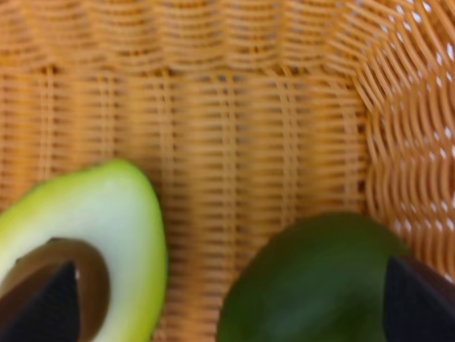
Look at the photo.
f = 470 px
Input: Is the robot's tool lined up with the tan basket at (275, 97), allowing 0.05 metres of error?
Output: yes
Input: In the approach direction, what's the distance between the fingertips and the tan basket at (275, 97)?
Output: 4.3 inches
